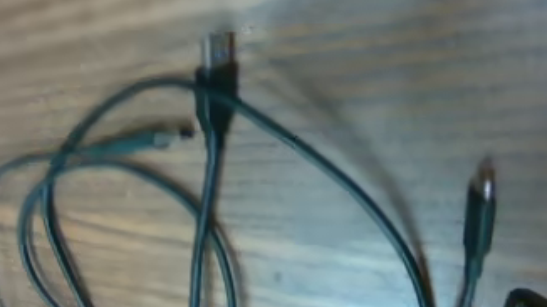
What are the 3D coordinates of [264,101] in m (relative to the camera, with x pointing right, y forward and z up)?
(-0.004, 0.223, 0.022)

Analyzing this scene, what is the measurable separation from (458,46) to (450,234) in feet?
0.243

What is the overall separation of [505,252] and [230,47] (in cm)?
13.3

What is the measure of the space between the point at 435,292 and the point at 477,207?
1.67 inches

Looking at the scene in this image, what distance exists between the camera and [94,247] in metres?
0.276

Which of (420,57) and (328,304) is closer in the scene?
(420,57)

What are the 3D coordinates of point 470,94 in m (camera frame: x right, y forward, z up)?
(0.071, 0.200, 0.021)

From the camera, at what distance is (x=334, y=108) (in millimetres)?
216

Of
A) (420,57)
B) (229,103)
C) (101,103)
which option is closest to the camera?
(420,57)

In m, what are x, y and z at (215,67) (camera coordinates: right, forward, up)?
(-0.024, 0.223, 0.036)

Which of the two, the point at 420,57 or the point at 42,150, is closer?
the point at 420,57

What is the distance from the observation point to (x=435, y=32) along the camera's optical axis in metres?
0.196

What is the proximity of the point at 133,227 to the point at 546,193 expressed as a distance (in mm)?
178

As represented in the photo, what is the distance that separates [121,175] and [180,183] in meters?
0.031

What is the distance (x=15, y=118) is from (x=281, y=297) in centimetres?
15.5

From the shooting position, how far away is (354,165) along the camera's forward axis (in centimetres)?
22.2

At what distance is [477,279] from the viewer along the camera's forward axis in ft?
0.732

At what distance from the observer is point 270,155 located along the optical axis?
230 millimetres

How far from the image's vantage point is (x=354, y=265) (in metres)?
0.237

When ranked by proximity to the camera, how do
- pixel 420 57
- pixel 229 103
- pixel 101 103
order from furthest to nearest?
1. pixel 101 103
2. pixel 229 103
3. pixel 420 57

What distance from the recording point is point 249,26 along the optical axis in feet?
0.701

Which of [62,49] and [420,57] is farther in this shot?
[62,49]

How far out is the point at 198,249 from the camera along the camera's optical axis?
24.8 centimetres
